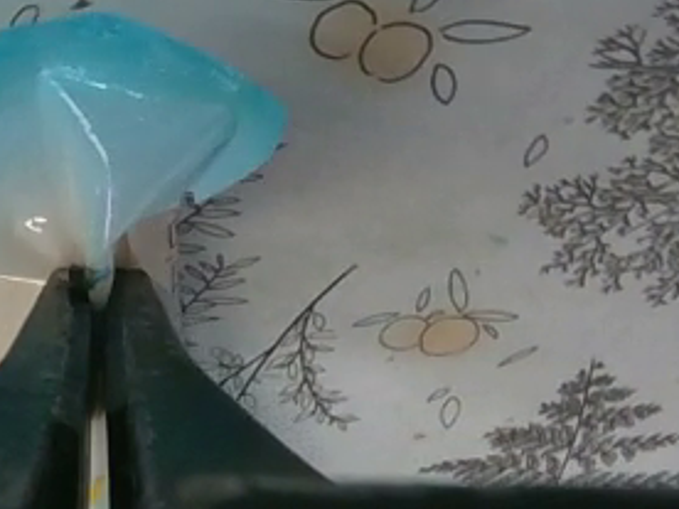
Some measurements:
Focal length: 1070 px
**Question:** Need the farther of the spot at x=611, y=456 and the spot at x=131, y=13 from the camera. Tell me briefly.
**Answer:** The spot at x=611, y=456 is the farther one.

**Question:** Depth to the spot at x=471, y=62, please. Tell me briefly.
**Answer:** Maybe 0.14 metres.

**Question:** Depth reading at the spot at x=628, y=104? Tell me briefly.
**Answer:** 0.15 metres or so.

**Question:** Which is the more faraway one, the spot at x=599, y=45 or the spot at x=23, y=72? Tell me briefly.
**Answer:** The spot at x=599, y=45, it's more distant.

